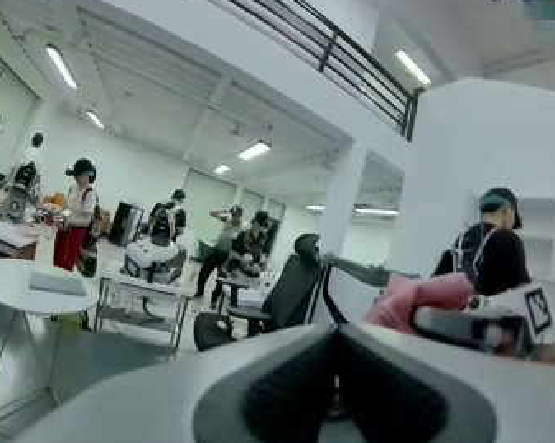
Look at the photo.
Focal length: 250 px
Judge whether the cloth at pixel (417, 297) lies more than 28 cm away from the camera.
No.
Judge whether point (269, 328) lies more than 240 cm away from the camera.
No.
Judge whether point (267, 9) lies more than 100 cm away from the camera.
Yes.
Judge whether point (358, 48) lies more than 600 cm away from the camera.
No.
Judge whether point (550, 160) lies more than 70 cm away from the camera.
Yes.
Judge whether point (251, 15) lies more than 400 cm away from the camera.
No.
